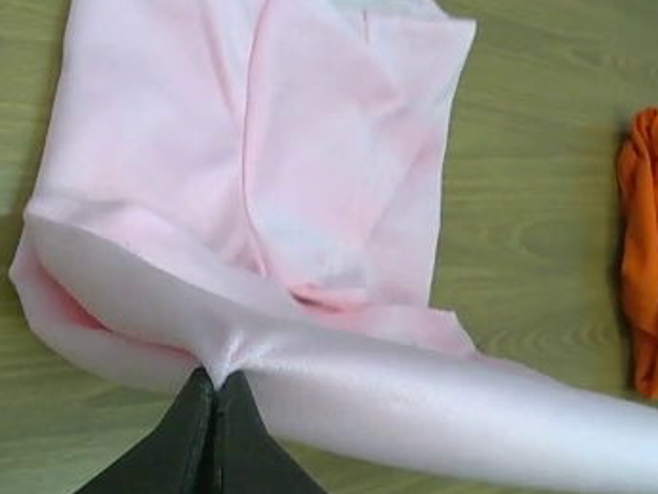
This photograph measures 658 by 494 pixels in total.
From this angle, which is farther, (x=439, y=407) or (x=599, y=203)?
(x=599, y=203)

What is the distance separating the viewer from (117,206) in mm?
295

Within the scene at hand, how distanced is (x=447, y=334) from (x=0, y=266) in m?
0.23

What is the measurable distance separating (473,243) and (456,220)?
0.068 feet

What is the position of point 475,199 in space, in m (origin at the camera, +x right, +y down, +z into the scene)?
(0.091, -0.029, 0.483)

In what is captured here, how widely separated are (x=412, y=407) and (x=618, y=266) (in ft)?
1.55

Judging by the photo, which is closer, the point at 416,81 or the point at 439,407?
the point at 439,407

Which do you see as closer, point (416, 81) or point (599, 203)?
point (416, 81)

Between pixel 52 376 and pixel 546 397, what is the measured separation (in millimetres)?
187

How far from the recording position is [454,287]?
0.46 meters

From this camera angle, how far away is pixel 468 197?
1.567ft

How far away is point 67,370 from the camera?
28.9 centimetres

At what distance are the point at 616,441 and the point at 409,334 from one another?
16.4 cm

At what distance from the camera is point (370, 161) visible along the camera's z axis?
40.3 centimetres

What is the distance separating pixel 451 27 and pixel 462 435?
32.8cm

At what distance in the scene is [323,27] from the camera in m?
0.39

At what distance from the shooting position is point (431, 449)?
176 mm

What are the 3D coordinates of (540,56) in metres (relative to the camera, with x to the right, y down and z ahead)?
(0.148, -0.134, 0.554)

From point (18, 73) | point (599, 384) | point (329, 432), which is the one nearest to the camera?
point (329, 432)

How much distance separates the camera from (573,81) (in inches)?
22.77

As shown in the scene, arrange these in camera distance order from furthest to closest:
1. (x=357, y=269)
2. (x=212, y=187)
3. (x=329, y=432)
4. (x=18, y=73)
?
(x=357, y=269) → (x=212, y=187) → (x=18, y=73) → (x=329, y=432)

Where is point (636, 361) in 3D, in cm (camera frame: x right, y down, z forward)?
(23.1, 8.7, 58.5)

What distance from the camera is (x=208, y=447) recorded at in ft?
0.34
